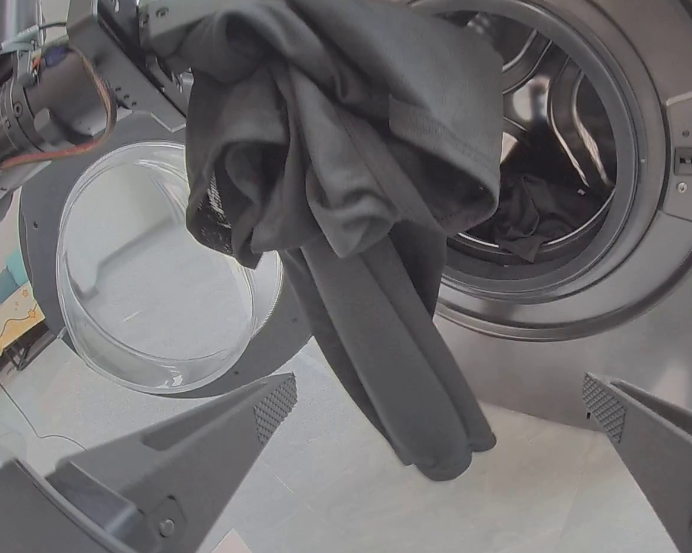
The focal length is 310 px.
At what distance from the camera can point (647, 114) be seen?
12.3 centimetres

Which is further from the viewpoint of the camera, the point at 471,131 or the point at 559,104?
the point at 559,104

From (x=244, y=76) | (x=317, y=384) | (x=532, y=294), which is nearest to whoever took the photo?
(x=244, y=76)

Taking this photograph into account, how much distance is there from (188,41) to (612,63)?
0.828 feet

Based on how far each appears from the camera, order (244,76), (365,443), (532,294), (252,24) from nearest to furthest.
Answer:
(252,24) → (244,76) → (532,294) → (365,443)

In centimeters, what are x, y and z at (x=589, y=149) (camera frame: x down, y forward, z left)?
(-19.8, 36.4, -38.4)

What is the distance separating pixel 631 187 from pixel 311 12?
0.25m

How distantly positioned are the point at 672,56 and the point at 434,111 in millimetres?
175

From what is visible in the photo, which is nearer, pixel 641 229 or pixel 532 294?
pixel 641 229

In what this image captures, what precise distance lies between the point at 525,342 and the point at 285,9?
16.07 inches

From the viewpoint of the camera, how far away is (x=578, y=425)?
392 mm

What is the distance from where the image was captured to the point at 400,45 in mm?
111

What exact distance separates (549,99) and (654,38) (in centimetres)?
32.0

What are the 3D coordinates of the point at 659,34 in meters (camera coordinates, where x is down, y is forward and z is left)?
(-0.146, 0.085, -0.185)

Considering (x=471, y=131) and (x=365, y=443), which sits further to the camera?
(x=365, y=443)

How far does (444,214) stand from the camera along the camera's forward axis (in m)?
0.15

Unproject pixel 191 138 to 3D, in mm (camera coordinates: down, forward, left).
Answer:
(-69, 153, 86)

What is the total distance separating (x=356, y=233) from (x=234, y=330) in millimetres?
333

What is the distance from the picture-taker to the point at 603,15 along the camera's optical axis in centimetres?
10.5

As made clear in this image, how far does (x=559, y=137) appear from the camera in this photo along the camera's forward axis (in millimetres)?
383

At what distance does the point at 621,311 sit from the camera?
0.746 ft

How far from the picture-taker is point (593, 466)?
34.9 centimetres

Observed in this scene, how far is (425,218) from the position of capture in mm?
147
